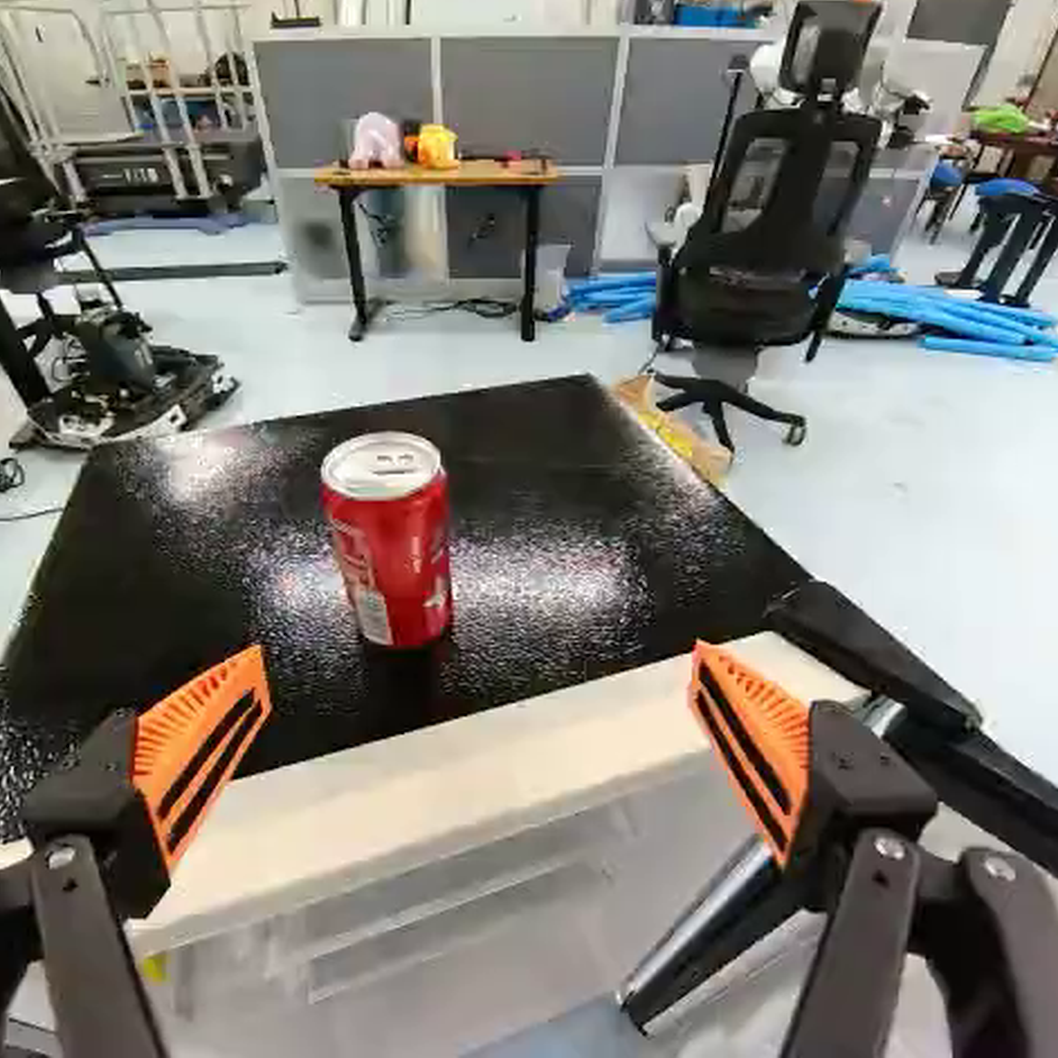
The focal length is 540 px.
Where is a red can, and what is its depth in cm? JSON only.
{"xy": [387, 537], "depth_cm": 24.2}
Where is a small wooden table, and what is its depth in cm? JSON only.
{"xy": [439, 174], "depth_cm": 221.6}
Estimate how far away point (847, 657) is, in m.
0.28
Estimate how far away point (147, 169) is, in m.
4.28
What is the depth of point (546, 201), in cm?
264.8
